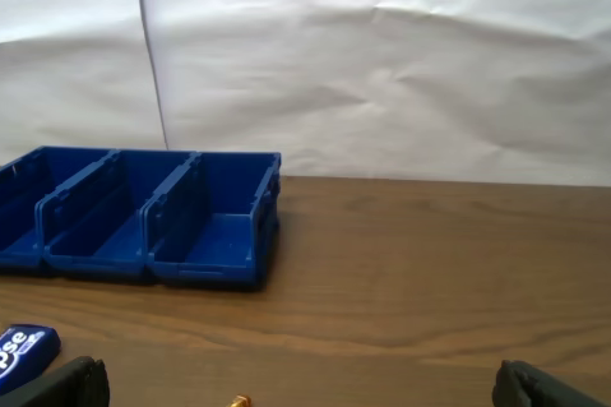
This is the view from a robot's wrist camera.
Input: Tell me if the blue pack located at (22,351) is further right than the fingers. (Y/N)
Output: N
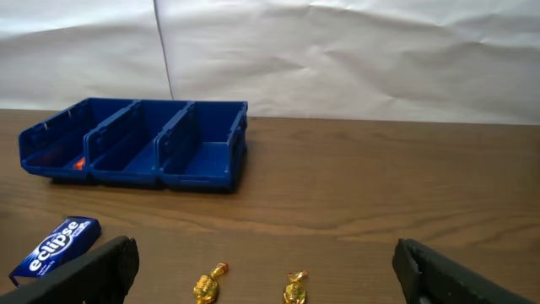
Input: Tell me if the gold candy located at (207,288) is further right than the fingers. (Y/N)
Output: N
